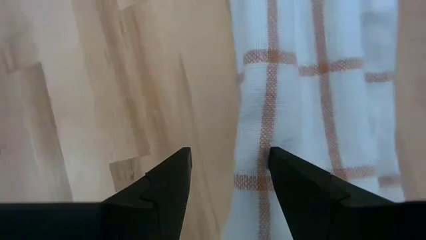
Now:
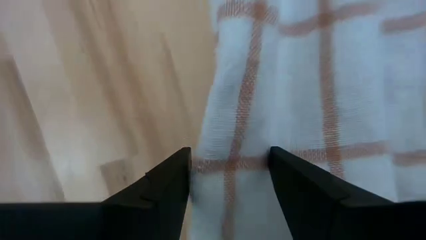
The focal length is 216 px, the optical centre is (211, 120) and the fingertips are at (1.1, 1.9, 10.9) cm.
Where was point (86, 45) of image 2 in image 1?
[111, 55]
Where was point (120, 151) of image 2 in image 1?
[131, 151]
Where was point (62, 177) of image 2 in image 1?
[72, 176]
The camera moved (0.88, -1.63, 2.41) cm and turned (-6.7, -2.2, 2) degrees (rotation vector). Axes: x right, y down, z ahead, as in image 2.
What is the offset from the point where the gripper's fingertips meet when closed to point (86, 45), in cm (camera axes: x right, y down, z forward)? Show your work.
In image 1: (111, 55)
Lens distortion: small
Corrected for the turn = (111, 55) rotated by (6.7, 2.2, -2) degrees = (114, 31)
Disparity in x = 114 − 86 = 28 px
Pixels from centre = 114 − 211 = -97 px
Depth = (focal length × move right − pixels from centre × move ahead) ÷ disparity = (216 × 0.88 − (-97) × 2.41) ÷ 28 = (190.08 − (-233.77)) ÷ 28 = 423.85 ÷ 28 = 15.1 cm
Right of the camera ≈ -8.9 cm
Down from the camera ≈ -5.4 cm
From the fingertips = (right, down, depth) − fingertips = (-8.9, -5.4, 15.1) − (1.1, 1.9, 10.9) = (-10.0, -7.3, 4.2) cm
Between the fingers? no
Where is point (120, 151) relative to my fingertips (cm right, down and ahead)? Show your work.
In image 1: (131, 151)
Lens distortion: small
Corrected for the turn = (131, 151) rotated by (6.7, 2.2, -2) degrees = (142, 128)
Disparity in y = 128 − 151 = -23 px
Pixels from centre = 128 − 120 = 8 px
Depth = (focal length × move down − pixels from centre × move ahead) ÷ disparity = (216 × (-1.63) − 8 × 2.41) ÷ (-23) = (-352.08 − 19.28) ÷ (-23) = -371.36 ÷ (-23) = 16.1 cm
Right of the camera = (x − centre x) × depth ÷ focal length = (120 − 211) × 16.1 ÷ 216 = -6.8 cm
Down from the camera = (y − centre y) × depth ÷ focal length = (151 − 120) × 16.1 ÷ 216 = 2.3 cm
From the fingertips = (right, down, depth) − fingertips = (-6.8, 2.3, 16.1) − (1.1, 1.9, 10.9) = (-7.9, 0.4, 5.2) cm
Between the fingers? no
